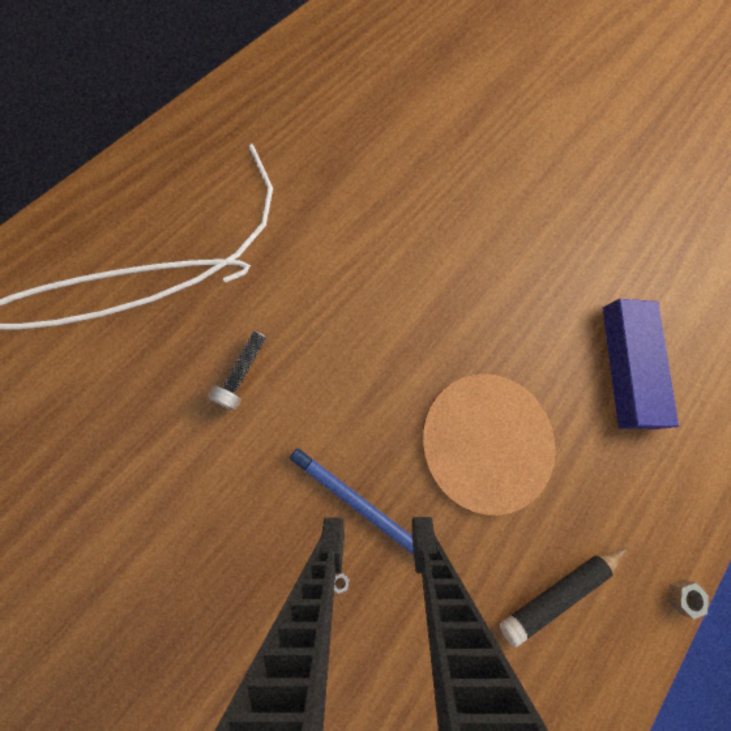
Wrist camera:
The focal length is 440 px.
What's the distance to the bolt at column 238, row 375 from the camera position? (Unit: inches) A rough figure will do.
11
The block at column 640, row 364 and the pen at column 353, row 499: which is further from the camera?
block
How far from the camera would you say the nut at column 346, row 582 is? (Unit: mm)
259
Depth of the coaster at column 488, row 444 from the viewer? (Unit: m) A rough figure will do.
0.29
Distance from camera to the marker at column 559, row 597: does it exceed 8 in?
yep
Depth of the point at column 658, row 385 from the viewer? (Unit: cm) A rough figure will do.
31
